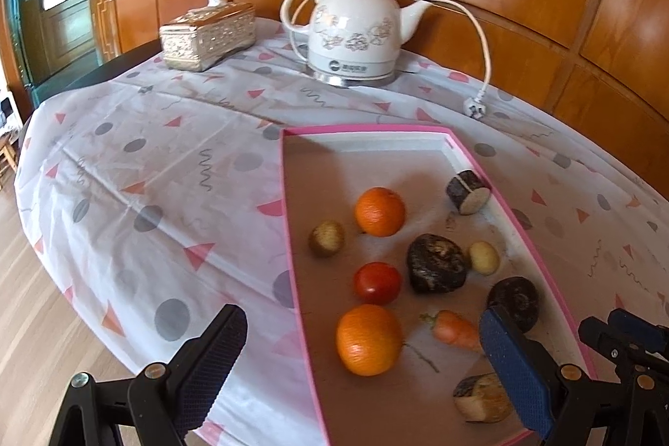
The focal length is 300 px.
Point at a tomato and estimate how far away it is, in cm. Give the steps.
Pixel: (377, 283)
Opposite edges: (353, 280), (401, 286)
Apparent size = √((401 − 353)² + (286 − 280)²) = 48 px
Actual size ≈ 3.2 cm
Distance from the camera = focal length × actual size ÷ apparent size = 300 × 3.2 ÷ 48 = 20.0 cm
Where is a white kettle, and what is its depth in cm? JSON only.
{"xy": [360, 31], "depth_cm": 36.0}
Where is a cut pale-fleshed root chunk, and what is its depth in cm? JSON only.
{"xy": [483, 398], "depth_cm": 14.0}
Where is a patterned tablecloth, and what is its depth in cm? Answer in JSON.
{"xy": [134, 154], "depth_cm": 26.8}
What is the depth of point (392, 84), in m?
0.445
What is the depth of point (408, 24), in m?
0.386
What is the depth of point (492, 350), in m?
0.095
